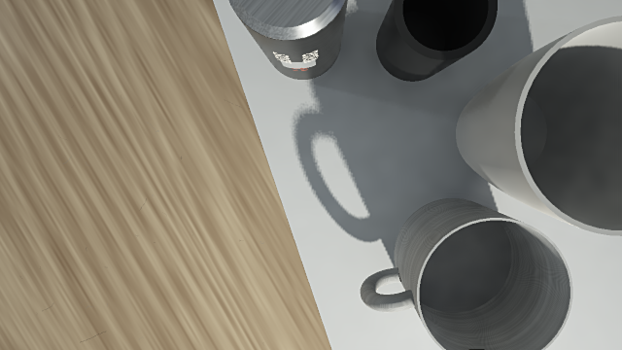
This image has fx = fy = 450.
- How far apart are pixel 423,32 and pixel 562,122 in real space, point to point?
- about 4 inches
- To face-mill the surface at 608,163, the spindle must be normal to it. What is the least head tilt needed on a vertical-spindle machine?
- about 84°
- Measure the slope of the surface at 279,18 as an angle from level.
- about 0°
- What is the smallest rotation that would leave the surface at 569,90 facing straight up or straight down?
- about 82°
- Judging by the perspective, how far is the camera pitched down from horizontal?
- about 85°
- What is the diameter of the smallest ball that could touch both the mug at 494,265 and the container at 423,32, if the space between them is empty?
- about 3 inches
